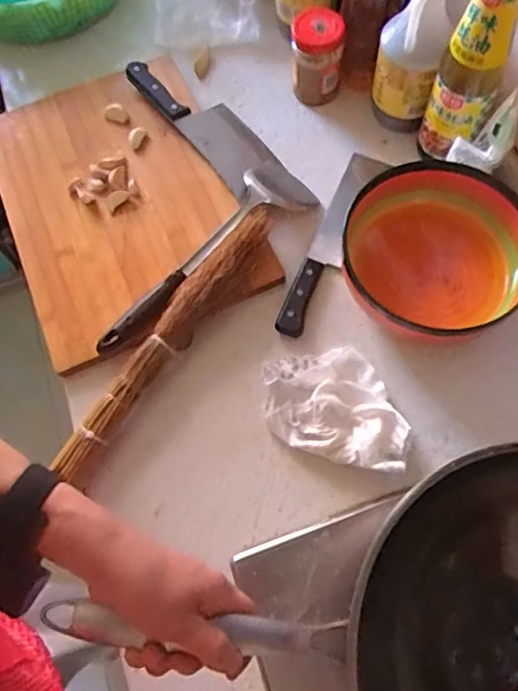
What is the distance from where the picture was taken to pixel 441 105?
63.3cm

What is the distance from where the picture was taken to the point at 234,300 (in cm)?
63.1

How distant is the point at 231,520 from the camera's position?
23.11 inches

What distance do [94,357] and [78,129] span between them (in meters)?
0.327

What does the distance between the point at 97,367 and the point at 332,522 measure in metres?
0.307

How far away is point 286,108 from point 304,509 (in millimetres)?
529

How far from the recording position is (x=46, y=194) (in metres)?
0.722

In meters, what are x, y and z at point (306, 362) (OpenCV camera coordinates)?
(0.052, 0.018, 0.624)

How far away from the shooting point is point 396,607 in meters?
0.500

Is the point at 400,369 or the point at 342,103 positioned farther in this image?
the point at 342,103

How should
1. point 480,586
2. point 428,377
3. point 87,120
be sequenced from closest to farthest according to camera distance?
1. point 480,586
2. point 428,377
3. point 87,120

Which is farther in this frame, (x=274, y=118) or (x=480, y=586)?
(x=274, y=118)

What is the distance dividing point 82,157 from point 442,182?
18.15 inches

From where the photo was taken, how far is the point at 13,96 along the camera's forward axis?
83.2 centimetres

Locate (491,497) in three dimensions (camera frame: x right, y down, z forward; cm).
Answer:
(19.8, 12.9, 49.7)

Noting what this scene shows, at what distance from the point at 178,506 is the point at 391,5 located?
626 millimetres

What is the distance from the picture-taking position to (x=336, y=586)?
547 millimetres

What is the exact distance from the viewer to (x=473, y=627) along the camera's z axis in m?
0.486

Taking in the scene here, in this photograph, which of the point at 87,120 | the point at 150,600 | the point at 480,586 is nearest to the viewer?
the point at 150,600

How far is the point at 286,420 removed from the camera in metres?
0.598

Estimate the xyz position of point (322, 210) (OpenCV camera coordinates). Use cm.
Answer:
(8.0, -17.1, 70.8)

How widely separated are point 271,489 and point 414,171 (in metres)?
0.383

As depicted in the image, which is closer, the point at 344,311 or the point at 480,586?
the point at 480,586
